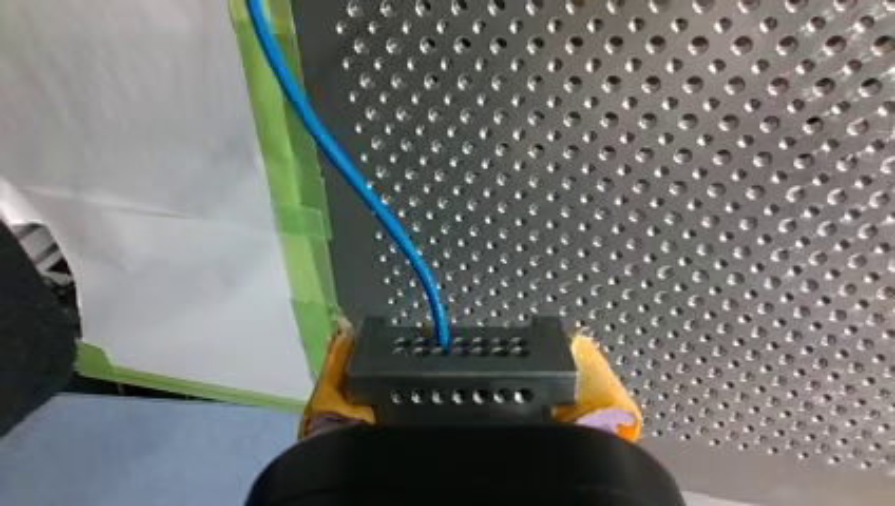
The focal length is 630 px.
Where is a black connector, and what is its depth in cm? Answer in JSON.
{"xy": [461, 359], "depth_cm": 11.4}
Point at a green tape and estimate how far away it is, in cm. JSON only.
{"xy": [296, 211], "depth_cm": 45.2}
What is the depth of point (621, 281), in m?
0.410
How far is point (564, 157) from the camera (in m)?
0.368
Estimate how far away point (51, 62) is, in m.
0.446
